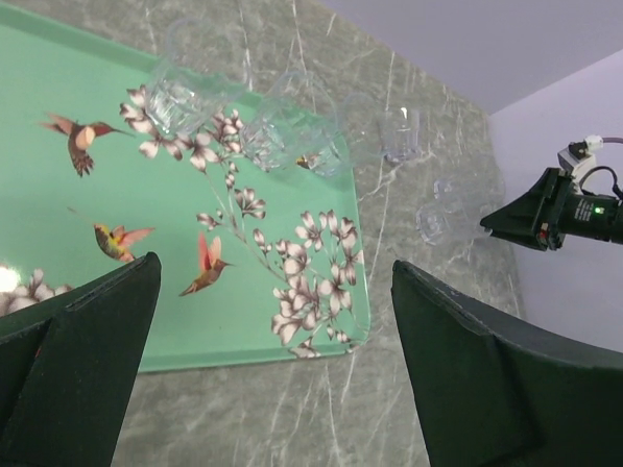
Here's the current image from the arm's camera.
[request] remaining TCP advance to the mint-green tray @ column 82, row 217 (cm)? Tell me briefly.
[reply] About 14.0cm along the axis.
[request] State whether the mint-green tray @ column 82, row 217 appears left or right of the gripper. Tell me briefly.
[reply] For the mint-green tray @ column 82, row 217, it's left.
